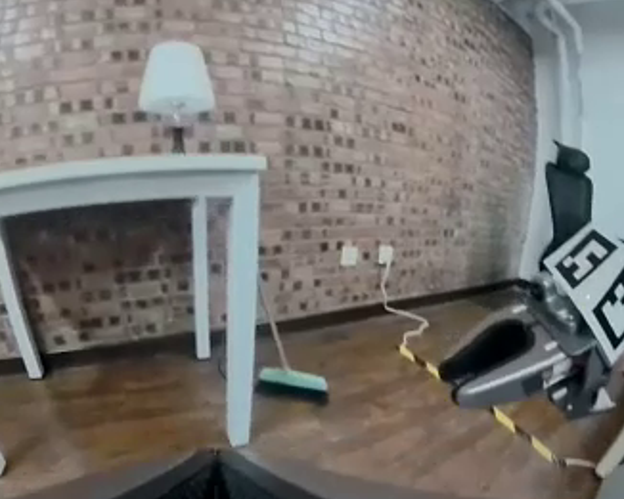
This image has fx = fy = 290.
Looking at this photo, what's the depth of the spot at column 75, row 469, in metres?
0.438
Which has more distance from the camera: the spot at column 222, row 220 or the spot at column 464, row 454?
spot at column 222, row 220
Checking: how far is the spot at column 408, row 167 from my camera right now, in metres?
1.664
